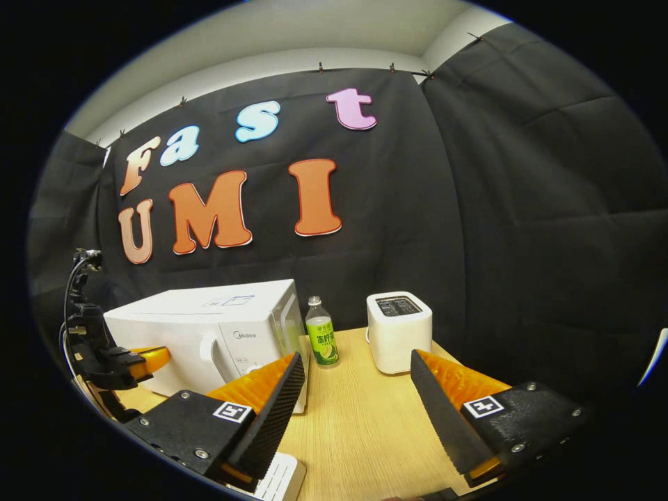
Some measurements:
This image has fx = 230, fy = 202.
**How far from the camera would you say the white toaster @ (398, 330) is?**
Somewhere near 14.5 in.

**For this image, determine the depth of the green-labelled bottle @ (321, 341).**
Its depth is about 17.5 in.

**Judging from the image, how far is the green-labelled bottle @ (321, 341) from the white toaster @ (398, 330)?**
Around 6.8 in, point to point.

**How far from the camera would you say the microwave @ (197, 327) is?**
The depth is 10.2 in.

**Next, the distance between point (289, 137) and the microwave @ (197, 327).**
29.4 in

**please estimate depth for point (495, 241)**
23.3 in from the camera.

